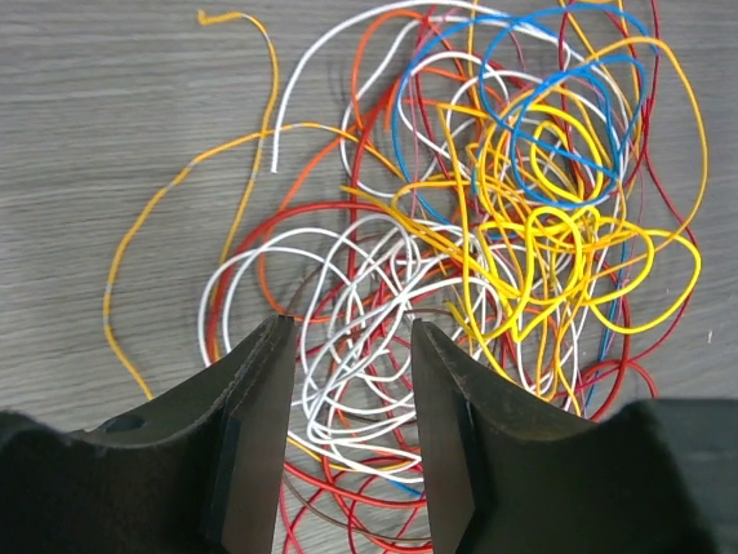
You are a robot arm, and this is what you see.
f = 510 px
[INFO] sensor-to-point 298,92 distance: 22.3 cm
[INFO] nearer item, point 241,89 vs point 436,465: point 436,465
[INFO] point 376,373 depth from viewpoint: 24.4 cm
